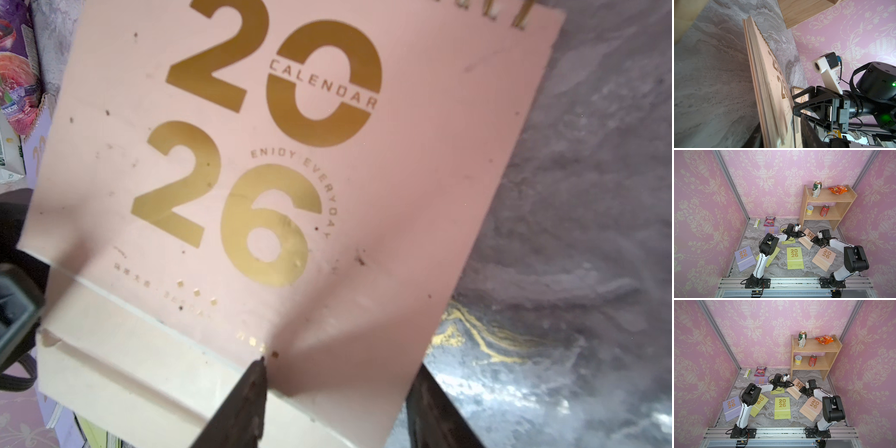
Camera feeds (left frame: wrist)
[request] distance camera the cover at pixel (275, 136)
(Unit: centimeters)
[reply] It's 9.0cm away.
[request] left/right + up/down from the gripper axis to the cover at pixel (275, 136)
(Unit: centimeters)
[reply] You'd go 1.8cm to the left and 6.7cm up.
